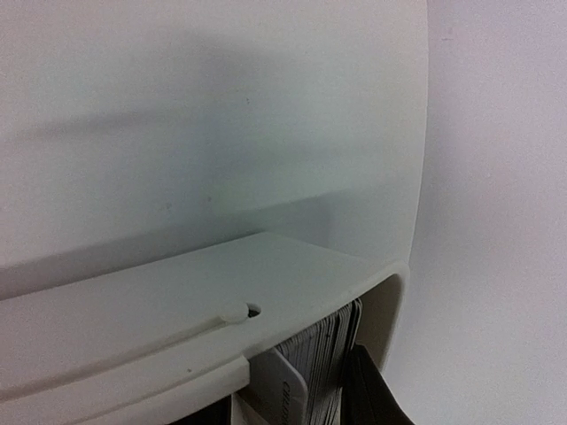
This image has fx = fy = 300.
The horizontal and vertical correction to target the white tray @ <178, 310> is 2.3 centimeters left and 3.7 centimeters up.
